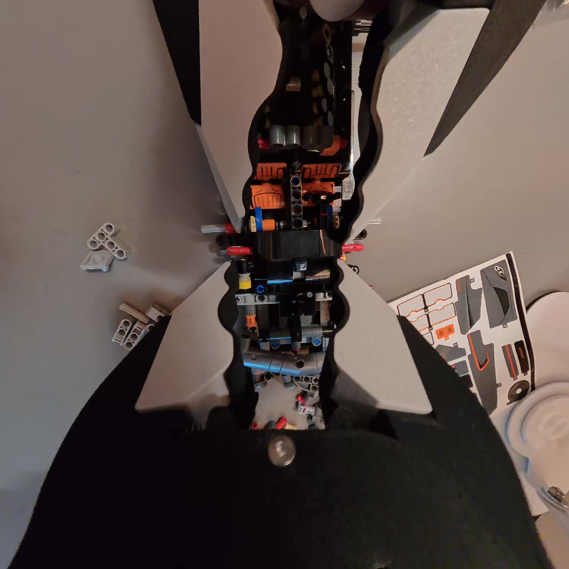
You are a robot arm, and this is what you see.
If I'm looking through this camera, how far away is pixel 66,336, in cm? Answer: 18.4
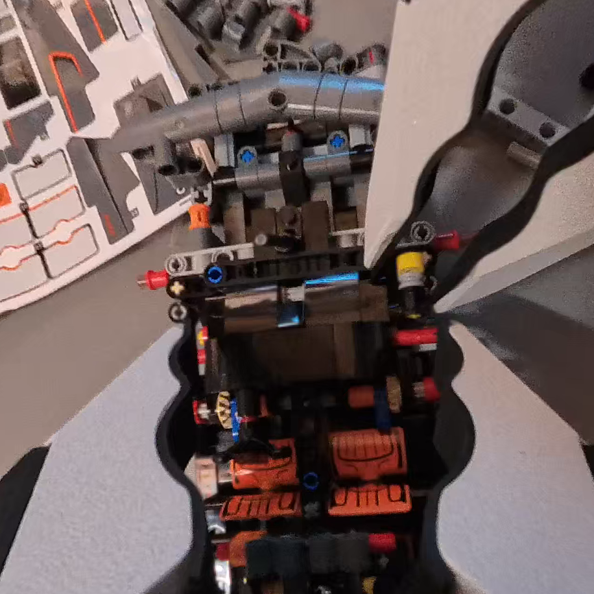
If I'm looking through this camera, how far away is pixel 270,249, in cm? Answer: 16.3
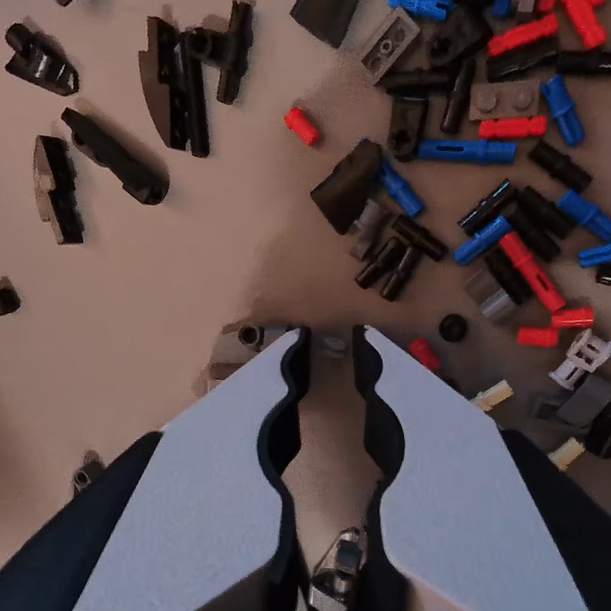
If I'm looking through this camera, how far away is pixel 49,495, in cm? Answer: 20.5
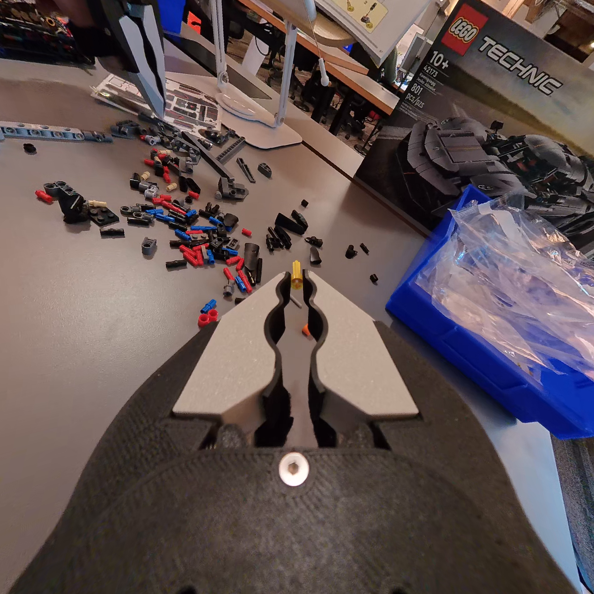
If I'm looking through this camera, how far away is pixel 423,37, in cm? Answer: 255.7
